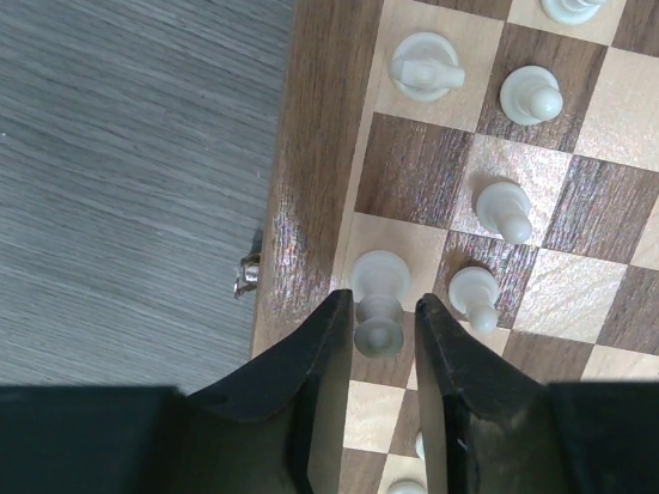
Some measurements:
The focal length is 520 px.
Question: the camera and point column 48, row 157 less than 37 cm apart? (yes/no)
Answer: Yes

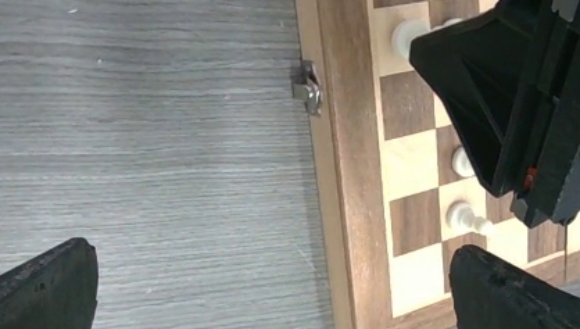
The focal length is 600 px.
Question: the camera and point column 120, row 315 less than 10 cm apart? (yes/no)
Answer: No

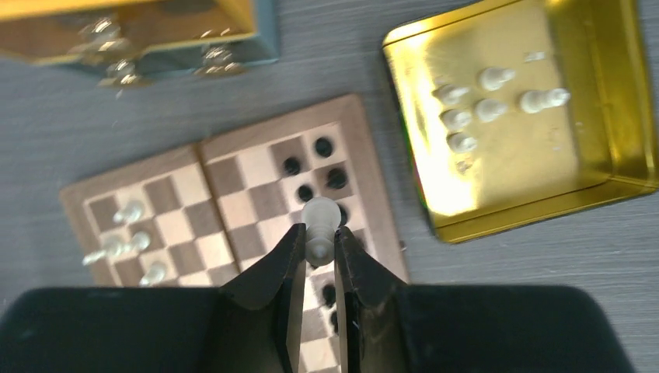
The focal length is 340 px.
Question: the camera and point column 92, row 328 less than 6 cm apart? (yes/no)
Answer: Yes

